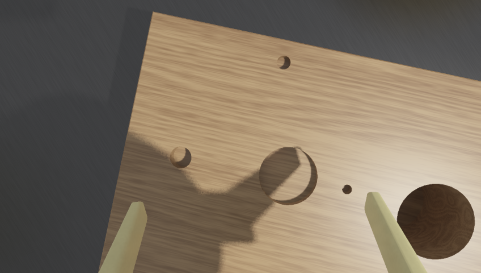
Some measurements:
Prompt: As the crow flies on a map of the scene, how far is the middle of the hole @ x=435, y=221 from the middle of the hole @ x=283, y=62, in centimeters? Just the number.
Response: 9.6

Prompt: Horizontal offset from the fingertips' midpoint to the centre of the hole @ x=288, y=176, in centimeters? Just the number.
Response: 1.5

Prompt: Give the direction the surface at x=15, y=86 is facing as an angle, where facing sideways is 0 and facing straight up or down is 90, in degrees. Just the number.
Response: 90

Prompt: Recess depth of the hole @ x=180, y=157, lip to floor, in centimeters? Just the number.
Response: 0.7

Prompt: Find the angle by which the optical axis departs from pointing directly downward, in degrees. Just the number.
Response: 3

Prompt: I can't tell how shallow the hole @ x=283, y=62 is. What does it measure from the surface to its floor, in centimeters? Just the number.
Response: 0.5

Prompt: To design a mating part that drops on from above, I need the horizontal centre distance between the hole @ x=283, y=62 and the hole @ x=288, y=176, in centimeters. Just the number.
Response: 5.0

